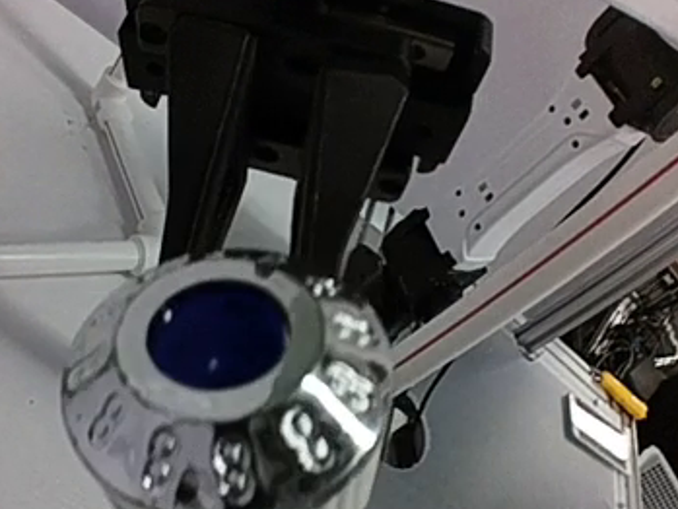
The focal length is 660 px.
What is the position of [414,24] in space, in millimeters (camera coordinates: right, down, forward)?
(19, -58, 159)

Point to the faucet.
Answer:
[232, 407]

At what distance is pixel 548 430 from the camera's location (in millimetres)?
797

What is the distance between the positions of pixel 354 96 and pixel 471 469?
0.587 m

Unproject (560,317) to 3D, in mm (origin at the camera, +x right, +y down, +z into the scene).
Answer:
(282, 78, 808)

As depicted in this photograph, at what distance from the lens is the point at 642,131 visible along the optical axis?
0.466 metres

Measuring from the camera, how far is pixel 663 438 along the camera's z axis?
1.453m

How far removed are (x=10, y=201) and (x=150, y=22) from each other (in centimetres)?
40.1

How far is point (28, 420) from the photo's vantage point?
40.5cm

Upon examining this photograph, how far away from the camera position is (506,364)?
812 mm

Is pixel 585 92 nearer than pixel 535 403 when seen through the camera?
Yes

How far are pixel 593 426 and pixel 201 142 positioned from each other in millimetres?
857

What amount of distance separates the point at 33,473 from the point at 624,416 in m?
0.870

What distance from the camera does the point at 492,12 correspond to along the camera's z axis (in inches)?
24.97

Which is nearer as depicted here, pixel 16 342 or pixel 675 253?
pixel 16 342

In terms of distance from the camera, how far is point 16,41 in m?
0.595

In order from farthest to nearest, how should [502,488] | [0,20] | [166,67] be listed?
[502,488] > [0,20] > [166,67]

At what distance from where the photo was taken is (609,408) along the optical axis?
0.936 metres
